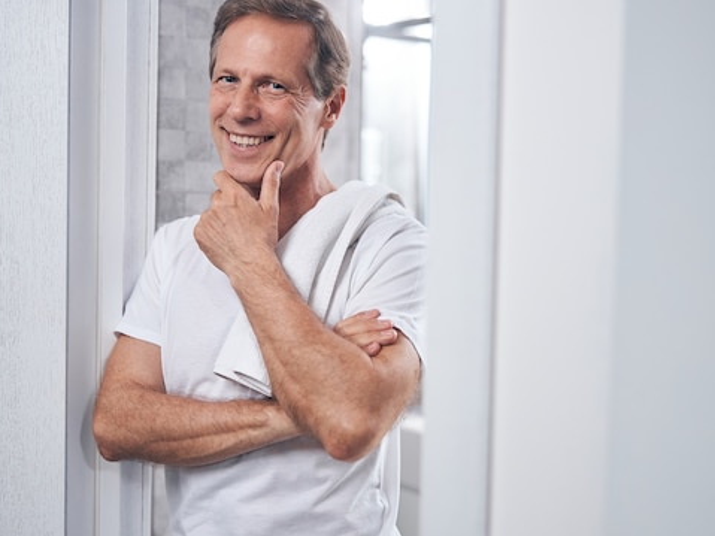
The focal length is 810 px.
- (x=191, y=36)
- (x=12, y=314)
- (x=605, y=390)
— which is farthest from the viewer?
(x=191, y=36)

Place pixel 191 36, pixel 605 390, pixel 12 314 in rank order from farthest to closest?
1. pixel 191 36
2. pixel 12 314
3. pixel 605 390

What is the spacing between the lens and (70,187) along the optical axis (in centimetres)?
128

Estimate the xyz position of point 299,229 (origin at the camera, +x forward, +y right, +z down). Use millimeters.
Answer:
(1323, -96, -64)

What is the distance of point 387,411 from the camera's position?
3.71 feet

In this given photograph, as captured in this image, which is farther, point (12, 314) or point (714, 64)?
point (12, 314)

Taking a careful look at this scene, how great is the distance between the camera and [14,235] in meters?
1.20

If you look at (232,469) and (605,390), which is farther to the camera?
(232,469)

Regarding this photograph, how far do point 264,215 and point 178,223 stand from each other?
0.24 m

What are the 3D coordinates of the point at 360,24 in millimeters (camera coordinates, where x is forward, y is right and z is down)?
(2208, 8, -667)

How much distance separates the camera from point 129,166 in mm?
1382

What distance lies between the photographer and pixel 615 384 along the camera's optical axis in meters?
0.46

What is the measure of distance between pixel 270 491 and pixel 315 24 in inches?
30.9

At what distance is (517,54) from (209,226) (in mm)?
872

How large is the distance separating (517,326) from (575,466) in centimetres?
9

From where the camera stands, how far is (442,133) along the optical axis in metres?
0.54

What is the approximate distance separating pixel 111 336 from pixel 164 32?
35.6 inches

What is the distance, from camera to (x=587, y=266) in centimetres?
46

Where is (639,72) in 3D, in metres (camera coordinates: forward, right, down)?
(0.46, 0.16, -0.11)

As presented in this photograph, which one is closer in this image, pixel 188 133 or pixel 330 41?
pixel 330 41

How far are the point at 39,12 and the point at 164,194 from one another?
2.64 ft

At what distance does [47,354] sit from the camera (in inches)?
48.6

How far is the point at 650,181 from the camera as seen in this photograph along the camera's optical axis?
1.55 feet
